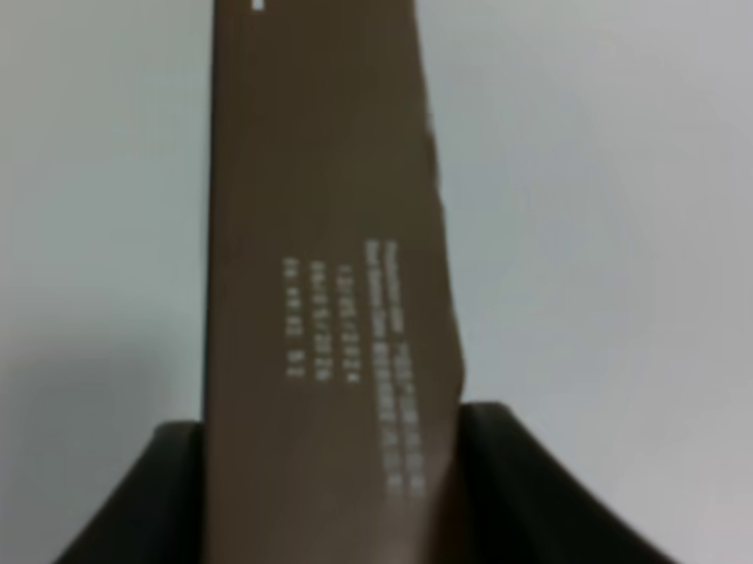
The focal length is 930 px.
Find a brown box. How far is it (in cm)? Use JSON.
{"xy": [321, 253], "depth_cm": 11.1}
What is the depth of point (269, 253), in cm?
11.1
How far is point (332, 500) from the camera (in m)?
0.098
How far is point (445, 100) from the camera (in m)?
0.324
